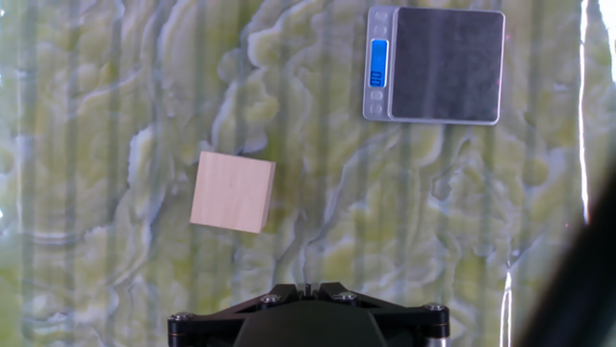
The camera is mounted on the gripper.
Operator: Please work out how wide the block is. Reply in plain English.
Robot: The span of the block from edge to edge is 6.2 centimetres.
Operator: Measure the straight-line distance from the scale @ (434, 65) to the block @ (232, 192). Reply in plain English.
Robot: Taking depth into account, the scale and the block are 21.9 centimetres apart.
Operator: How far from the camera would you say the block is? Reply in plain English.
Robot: From the lens, the block is about 36.2 centimetres away.
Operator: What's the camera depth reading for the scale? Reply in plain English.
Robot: From the lens, the scale is about 40.5 centimetres away.
